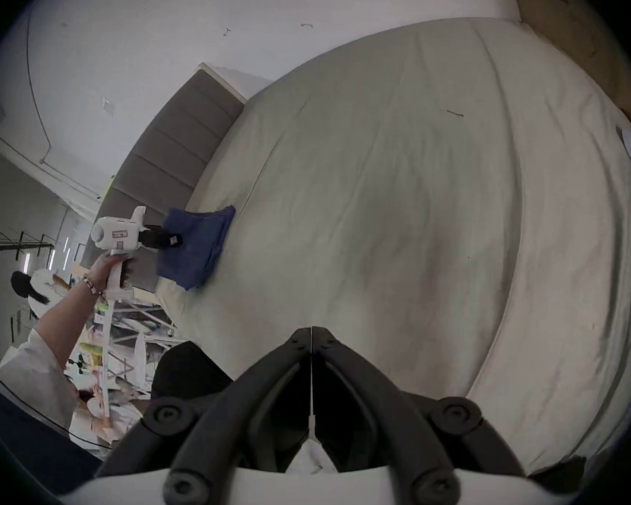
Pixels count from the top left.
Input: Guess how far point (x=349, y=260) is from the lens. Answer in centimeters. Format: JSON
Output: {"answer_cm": 24.9}
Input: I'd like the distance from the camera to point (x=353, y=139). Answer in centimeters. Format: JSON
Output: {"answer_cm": 32.2}
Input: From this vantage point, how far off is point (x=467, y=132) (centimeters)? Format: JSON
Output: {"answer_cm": 20.5}
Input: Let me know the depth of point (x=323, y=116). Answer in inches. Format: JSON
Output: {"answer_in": 15.8}
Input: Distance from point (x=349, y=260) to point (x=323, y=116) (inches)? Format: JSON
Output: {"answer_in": 13.9}
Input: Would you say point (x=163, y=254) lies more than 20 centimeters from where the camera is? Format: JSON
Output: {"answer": true}
